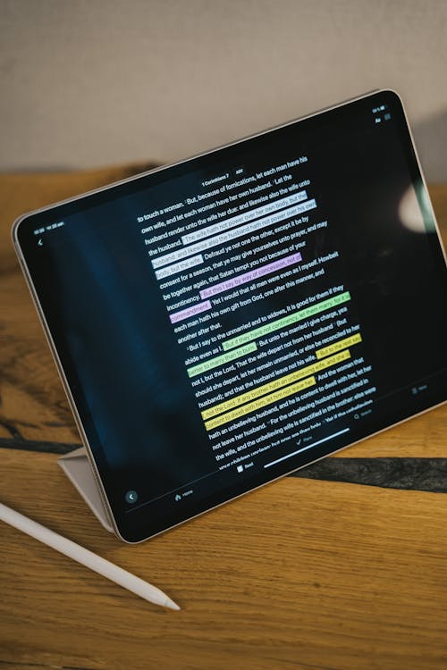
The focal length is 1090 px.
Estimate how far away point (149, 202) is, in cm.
62.1
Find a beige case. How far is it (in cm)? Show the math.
Pixel: (85, 483)
Opposite edges: (70, 452), (110, 531)
Size in pixels = √((110 − 70)² + (531 − 452)²) = 89 px
True size ≈ 5.5 cm
Distance from the camera = focal length × true size / size in pixels = 1090 × 5.5 / 89 = 67.4 cm
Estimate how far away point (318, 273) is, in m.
0.651
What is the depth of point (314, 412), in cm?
65.5
